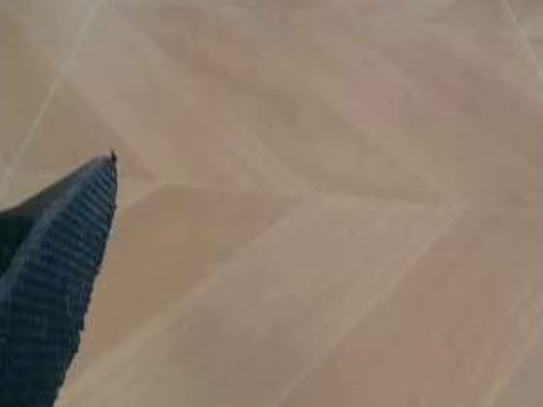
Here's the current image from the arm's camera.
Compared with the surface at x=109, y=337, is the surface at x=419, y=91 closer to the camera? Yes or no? No
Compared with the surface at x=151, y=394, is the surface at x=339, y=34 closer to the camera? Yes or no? No
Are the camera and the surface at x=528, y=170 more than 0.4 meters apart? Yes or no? Yes
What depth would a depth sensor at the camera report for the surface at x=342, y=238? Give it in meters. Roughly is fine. The camera sees the surface at x=342, y=238 at a depth of 0.68 meters.
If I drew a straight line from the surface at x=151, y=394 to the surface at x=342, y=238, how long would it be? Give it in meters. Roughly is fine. The real-world distance between the surface at x=151, y=394 and the surface at x=342, y=238 is approximately 0.27 meters.
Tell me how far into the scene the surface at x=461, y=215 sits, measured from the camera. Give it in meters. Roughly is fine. The scene depth at the surface at x=461, y=215 is 0.72 meters.
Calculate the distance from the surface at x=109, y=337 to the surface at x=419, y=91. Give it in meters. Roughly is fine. The distance from the surface at x=109, y=337 to the surface at x=419, y=91 is 0.57 meters.
